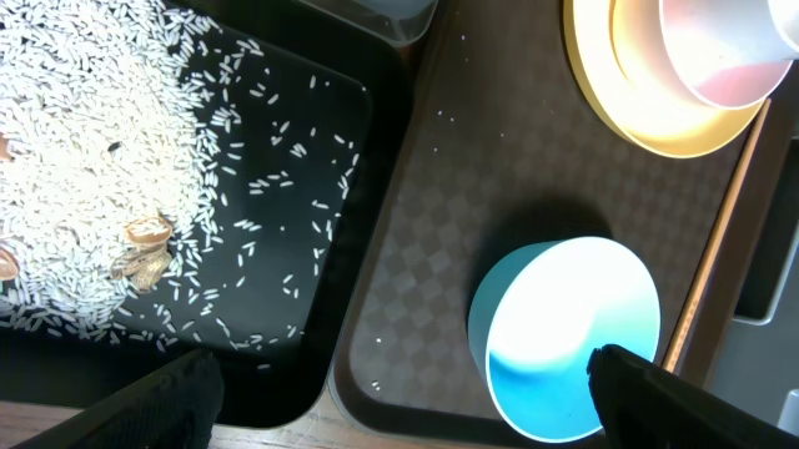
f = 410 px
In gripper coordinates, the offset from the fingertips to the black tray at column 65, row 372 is 15.4 cm to the left, 6.9 cm down and 6.4 cm forward.
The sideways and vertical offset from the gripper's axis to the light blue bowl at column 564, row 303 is 11.0 cm to the right and 9.5 cm down.
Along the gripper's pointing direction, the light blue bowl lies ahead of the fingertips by 15.1 cm.
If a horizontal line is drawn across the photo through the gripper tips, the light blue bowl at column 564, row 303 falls above it.
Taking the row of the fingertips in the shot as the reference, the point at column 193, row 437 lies below it.
